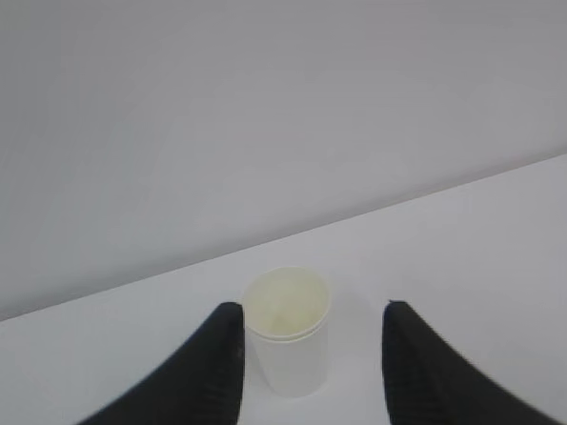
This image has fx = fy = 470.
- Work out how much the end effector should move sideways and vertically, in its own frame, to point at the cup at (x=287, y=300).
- Move the gripper 0.7 in to the left and 5.2 in down.
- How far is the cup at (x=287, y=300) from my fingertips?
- About 10.4 in from the cup at (x=287, y=300).
